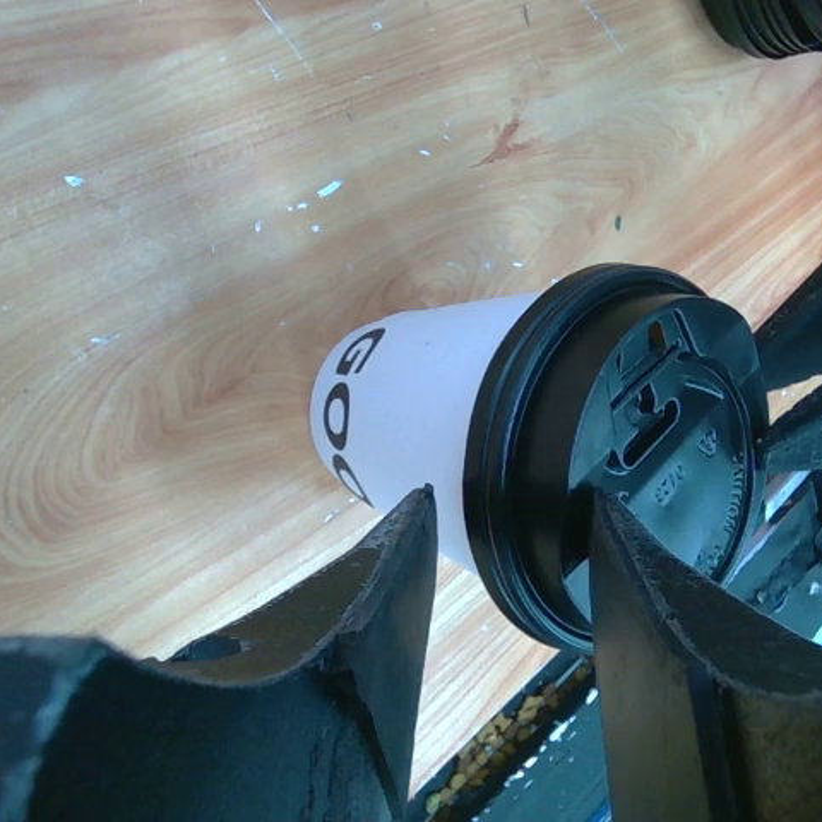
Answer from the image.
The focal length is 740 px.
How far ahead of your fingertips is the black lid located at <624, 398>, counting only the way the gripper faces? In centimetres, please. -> 1.6 centimetres
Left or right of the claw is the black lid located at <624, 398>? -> Right
